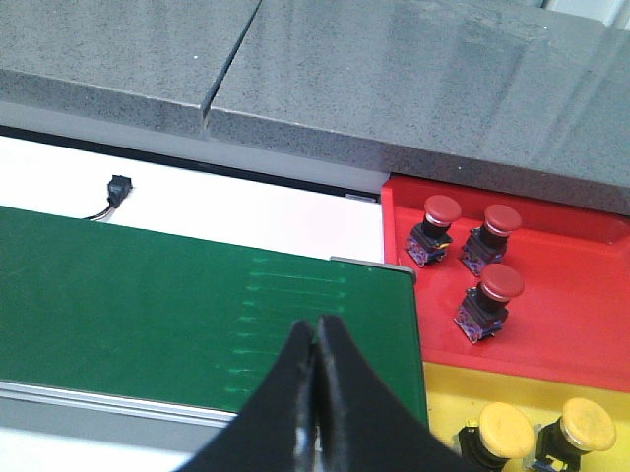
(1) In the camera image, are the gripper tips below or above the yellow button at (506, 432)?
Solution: above
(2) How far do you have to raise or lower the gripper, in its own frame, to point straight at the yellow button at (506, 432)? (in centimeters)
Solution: down 17.5 centimeters
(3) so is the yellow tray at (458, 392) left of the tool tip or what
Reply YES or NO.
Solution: NO
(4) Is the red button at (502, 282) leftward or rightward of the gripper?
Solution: right
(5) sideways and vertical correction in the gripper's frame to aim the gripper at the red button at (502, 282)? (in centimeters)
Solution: right 16.2 centimeters and down 12.7 centimeters
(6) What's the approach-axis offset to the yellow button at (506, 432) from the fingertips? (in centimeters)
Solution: 16.2 centimeters
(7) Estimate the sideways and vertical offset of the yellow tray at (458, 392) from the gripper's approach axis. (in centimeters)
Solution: right 12.2 centimeters and down 21.5 centimeters
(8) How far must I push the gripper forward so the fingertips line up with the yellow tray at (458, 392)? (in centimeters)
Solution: 24.9 centimeters
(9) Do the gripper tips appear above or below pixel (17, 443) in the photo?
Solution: above
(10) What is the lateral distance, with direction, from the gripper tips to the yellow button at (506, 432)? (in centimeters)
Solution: right 12.6 centimeters
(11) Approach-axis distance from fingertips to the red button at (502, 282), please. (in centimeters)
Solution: 28.6 centimeters
